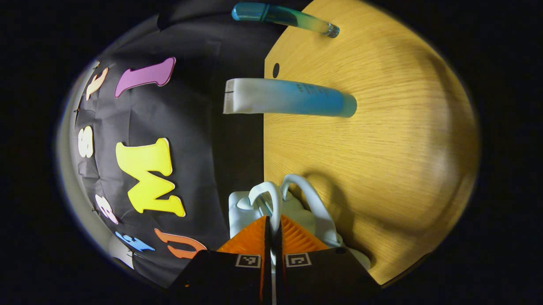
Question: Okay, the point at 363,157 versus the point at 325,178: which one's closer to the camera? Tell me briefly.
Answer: Should be the point at 363,157.

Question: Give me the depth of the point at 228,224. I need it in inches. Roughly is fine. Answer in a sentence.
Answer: The point at 228,224 sits about 19 in away.

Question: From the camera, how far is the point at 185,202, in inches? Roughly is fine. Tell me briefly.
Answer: Roughly 17 in from the viewpoint.

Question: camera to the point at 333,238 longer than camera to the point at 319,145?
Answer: no

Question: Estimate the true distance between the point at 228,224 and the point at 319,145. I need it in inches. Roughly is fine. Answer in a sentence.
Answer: They're about 20 in apart.

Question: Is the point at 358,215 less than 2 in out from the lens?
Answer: no

